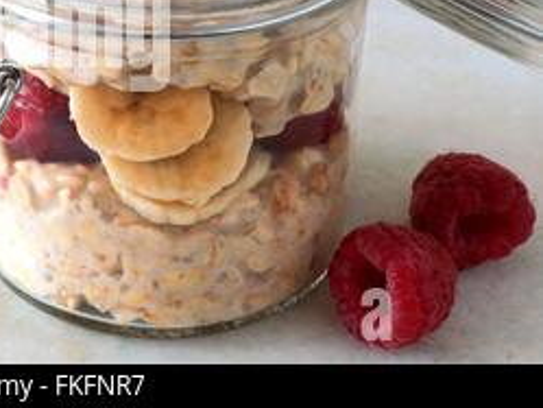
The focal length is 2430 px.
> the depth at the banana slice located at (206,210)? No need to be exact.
42 centimeters
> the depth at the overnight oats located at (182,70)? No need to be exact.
41 centimeters
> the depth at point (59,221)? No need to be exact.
43 centimeters
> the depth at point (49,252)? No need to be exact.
44 centimeters
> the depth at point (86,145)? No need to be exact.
42 centimeters
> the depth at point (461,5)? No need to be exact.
48 centimeters
